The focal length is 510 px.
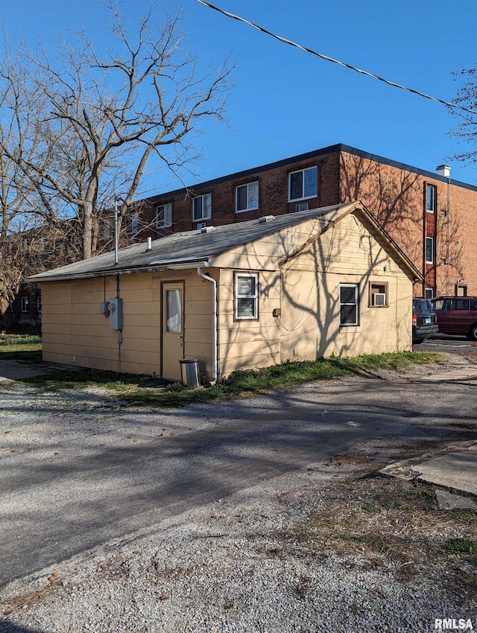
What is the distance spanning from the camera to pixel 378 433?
763 centimetres

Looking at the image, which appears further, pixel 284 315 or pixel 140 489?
pixel 284 315

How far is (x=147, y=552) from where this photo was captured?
12.8ft

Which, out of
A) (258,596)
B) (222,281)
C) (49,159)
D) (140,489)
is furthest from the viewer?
(49,159)

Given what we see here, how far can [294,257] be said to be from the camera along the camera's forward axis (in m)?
13.2

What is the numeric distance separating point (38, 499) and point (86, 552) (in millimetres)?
1496

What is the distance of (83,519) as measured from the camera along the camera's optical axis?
15.3 ft

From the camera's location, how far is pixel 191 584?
11.2 feet

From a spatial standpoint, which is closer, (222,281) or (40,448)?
(40,448)

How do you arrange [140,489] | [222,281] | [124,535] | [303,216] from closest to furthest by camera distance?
1. [124,535]
2. [140,489]
3. [222,281]
4. [303,216]

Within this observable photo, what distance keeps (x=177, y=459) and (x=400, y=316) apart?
486 inches

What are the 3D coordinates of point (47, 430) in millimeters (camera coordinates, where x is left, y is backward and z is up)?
(3094, -8203, -1852)

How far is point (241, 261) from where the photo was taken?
38.2ft

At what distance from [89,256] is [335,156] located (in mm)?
13780

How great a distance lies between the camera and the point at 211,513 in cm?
466

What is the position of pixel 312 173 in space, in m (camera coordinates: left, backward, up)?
(-3.82, -26.09, 7.35)

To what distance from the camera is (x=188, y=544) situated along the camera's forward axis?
4.02 metres

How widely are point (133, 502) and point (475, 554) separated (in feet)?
10.1

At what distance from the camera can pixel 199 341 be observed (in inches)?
458

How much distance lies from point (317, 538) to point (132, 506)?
1.90m

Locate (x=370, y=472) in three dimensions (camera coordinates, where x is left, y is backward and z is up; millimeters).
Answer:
(-1479, -5664, -1745)

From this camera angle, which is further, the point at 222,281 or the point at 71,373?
the point at 71,373

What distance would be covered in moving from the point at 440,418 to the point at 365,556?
552cm
